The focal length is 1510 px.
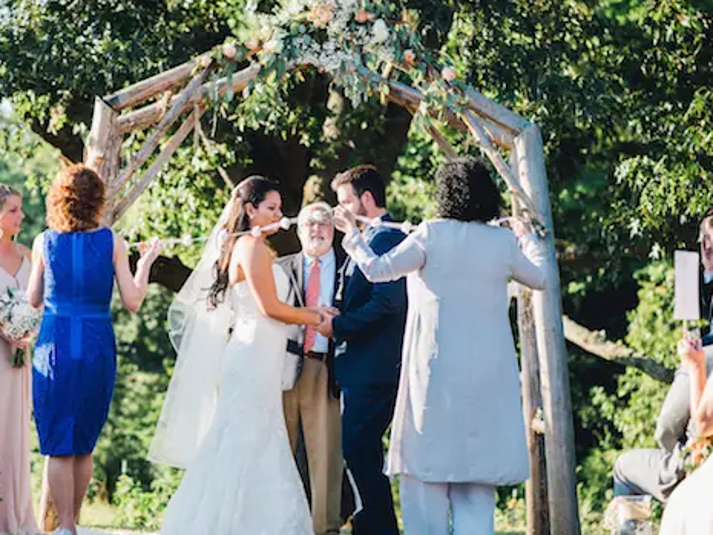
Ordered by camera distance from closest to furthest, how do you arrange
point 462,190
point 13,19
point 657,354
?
point 462,190
point 13,19
point 657,354

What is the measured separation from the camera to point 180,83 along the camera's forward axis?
29.8ft

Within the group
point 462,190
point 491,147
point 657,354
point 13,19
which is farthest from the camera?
point 657,354

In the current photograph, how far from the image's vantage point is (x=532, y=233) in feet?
27.5

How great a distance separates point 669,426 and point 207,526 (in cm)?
246

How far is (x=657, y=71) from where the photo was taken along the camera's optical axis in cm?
1293

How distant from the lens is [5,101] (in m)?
12.7

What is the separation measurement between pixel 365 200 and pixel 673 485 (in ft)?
7.80

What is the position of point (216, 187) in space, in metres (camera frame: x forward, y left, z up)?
(14.61, 1.35, 0.77)

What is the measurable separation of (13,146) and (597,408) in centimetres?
1029

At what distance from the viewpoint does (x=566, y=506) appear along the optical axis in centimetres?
836

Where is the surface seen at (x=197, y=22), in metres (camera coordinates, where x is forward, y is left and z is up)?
(12.92, 1.36, 2.09)

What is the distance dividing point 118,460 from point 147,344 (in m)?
2.32

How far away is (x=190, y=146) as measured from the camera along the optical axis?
45.7 ft

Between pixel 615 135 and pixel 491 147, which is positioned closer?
pixel 491 147

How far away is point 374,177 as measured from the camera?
27.0 ft

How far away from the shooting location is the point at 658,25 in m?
12.7

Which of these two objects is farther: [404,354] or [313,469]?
[313,469]

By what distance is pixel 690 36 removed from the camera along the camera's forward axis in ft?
41.2

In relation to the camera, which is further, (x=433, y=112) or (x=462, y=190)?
(x=433, y=112)

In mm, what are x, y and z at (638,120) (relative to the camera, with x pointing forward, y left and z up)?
(13164, -2444, 1275)

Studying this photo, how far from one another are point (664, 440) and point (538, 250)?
1.46m

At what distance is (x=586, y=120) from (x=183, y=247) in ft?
20.1
